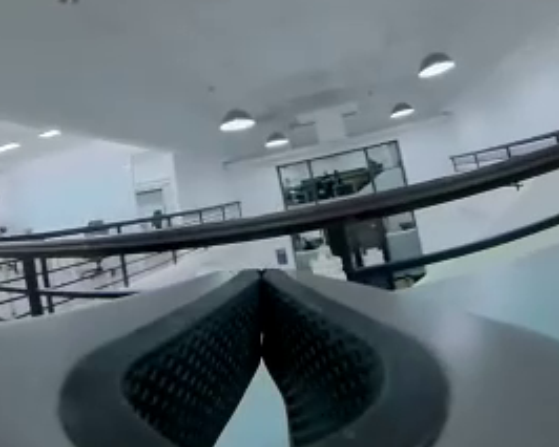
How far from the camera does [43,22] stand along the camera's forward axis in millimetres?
2392

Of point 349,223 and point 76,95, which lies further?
point 76,95

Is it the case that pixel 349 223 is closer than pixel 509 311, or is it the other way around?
pixel 509 311

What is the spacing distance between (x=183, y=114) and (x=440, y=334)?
5.66 metres

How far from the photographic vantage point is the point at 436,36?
4290 millimetres

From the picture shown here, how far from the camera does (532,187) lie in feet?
7.74

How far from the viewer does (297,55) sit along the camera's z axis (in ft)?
15.04

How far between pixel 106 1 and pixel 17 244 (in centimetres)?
292.9

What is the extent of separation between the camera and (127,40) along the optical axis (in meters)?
3.37

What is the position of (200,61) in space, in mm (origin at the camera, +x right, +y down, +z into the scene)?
(-1221, -2412, 4310)

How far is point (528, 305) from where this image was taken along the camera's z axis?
1.999ft

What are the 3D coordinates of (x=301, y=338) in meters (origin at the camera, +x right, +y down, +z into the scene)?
(0.007, 0.035, 0.100)

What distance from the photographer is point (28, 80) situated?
2.65 metres

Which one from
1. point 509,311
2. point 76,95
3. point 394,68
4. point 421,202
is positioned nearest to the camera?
point 509,311

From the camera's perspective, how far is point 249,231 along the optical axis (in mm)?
1097

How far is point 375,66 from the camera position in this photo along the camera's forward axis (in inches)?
202.76

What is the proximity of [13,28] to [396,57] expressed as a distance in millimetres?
5669

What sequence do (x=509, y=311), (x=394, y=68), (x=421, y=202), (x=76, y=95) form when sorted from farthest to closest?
(x=394, y=68) > (x=76, y=95) > (x=421, y=202) > (x=509, y=311)

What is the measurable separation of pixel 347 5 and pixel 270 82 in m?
2.29

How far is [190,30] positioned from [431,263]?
4.00 metres

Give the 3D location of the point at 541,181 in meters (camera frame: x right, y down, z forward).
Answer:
(2.219, -0.198, 2.330)

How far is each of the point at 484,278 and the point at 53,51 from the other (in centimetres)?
411.4
